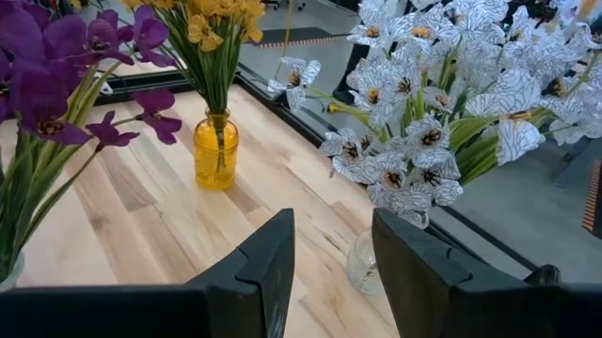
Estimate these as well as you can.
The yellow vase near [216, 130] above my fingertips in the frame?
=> Yes.
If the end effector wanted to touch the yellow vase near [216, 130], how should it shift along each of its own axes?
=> Shift 0.141 m to the left, 0.045 m down and 0.341 m forward.
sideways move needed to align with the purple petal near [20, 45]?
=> Maybe 0.151 m to the left.
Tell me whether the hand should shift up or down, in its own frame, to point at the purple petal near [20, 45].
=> It's up.
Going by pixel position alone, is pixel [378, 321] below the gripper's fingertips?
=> Yes.
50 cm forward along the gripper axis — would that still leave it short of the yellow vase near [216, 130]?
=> No
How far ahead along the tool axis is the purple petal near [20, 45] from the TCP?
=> The purple petal near [20, 45] is 0.064 m ahead.
